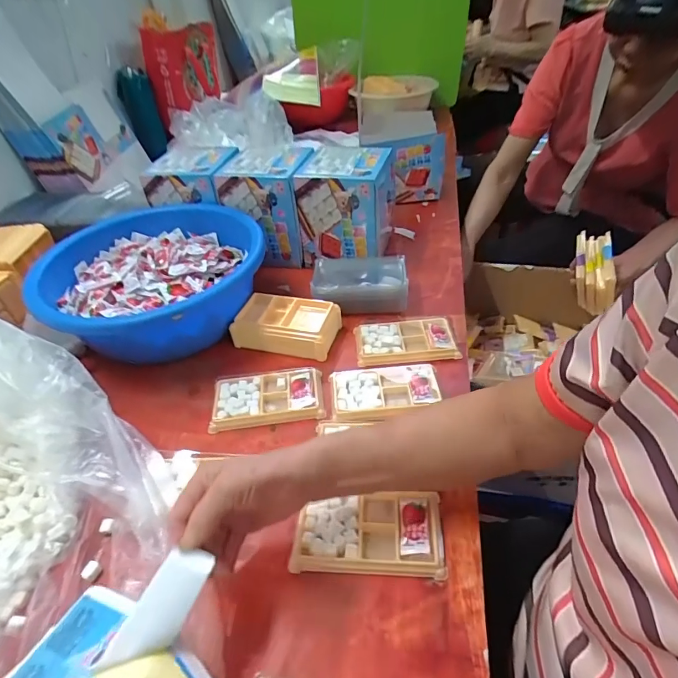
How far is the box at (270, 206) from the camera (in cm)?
77.5
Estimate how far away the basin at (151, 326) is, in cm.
65.3
